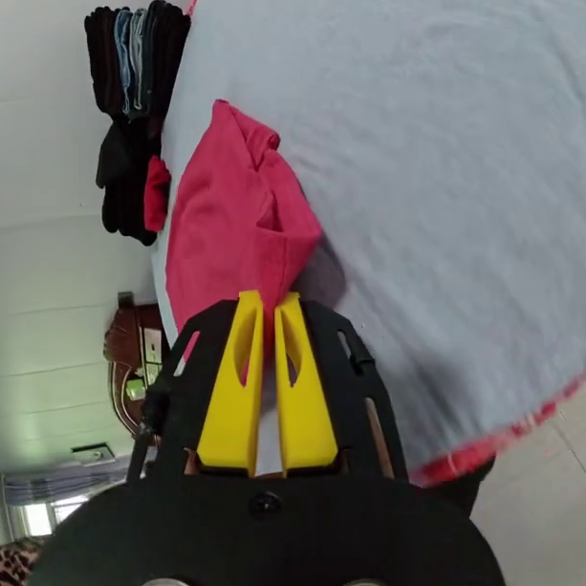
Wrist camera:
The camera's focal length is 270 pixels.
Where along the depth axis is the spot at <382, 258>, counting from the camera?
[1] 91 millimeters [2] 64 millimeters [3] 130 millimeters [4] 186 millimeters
[4] 186 millimeters
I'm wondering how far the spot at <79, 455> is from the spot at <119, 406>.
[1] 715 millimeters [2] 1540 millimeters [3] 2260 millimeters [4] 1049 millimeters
[2] 1540 millimeters
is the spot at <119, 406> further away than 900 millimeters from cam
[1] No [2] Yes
[2] Yes
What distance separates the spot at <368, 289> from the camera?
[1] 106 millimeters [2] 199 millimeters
[2] 199 millimeters
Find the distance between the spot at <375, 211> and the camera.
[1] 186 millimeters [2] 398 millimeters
[1] 186 millimeters
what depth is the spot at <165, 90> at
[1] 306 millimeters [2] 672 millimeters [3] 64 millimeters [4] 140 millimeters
[2] 672 millimeters
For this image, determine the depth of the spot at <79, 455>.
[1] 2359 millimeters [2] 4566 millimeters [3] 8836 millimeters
[1] 2359 millimeters
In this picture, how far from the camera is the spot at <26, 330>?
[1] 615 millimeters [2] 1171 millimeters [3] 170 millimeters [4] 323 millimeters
[2] 1171 millimeters
